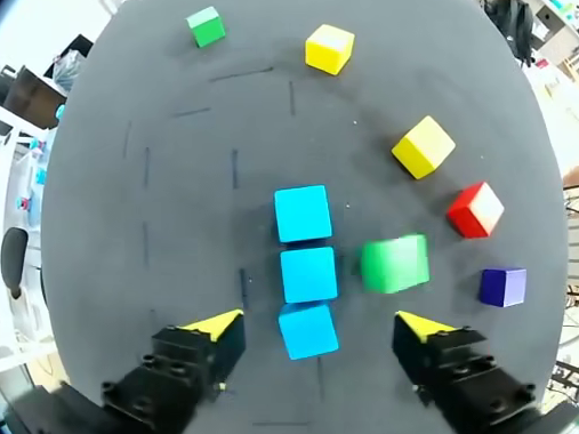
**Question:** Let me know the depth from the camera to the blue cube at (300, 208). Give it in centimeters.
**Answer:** 13.6 centimeters

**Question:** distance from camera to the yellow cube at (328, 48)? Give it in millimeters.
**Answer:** 149 millimeters

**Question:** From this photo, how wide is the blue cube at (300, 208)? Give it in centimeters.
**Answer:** 2.9 centimeters

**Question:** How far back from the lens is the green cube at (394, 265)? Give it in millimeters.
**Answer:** 132 millimeters

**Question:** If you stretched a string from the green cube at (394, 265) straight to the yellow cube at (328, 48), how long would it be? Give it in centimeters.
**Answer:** 16.4 centimeters

